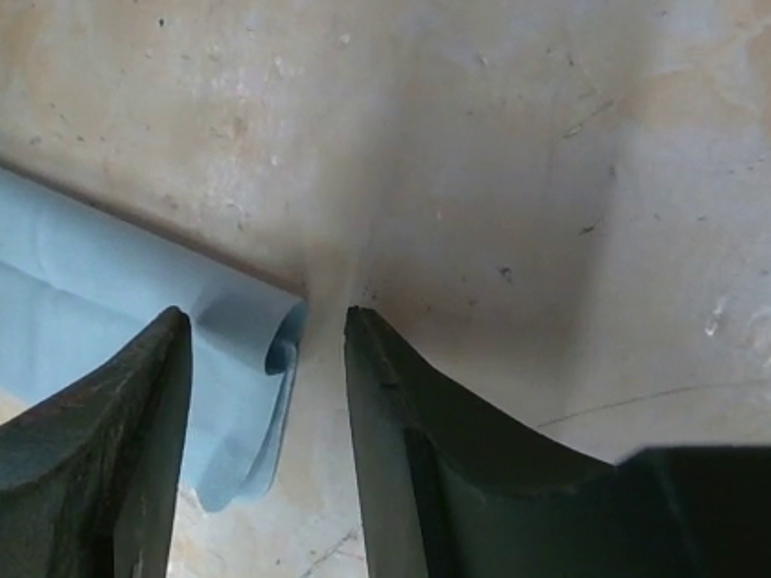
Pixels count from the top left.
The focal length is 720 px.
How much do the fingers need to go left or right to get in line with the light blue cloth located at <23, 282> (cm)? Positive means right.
-6.8
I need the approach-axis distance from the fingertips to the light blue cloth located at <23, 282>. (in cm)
3.1
